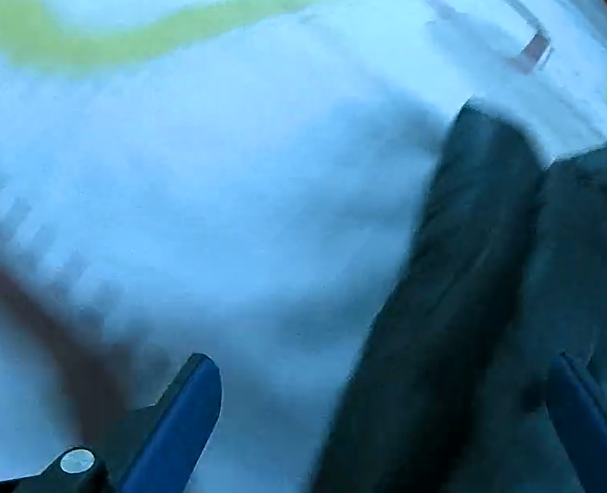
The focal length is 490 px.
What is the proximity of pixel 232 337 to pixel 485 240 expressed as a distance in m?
0.095

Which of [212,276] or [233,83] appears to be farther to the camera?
[233,83]

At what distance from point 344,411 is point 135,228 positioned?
0.267ft

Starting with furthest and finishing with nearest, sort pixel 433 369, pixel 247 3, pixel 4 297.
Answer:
pixel 247 3, pixel 433 369, pixel 4 297

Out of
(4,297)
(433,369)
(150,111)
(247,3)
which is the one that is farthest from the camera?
(247,3)

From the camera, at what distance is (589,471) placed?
0.269 ft

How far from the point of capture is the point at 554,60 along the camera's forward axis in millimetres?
425

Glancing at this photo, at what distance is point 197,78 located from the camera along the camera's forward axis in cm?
17.8

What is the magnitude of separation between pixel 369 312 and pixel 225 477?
0.239 ft

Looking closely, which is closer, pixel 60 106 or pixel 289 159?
pixel 60 106

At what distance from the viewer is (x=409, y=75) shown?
0.826ft

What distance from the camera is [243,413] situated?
12.8 cm

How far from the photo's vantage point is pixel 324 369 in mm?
145

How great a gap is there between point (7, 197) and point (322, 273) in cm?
10.4

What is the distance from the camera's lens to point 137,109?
15.8 cm

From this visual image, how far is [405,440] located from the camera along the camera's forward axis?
0.124m

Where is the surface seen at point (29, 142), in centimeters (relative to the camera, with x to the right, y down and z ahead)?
(-8.7, -3.1, 13.3)

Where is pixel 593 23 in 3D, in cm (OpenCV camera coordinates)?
(47.6, -38.2, 65.6)

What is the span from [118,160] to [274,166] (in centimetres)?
5.7

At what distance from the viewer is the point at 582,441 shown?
8.7 cm

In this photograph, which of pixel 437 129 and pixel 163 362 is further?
pixel 437 129

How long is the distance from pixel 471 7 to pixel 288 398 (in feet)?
1.249

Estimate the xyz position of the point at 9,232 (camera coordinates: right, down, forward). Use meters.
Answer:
(-0.084, -0.003, 0.120)
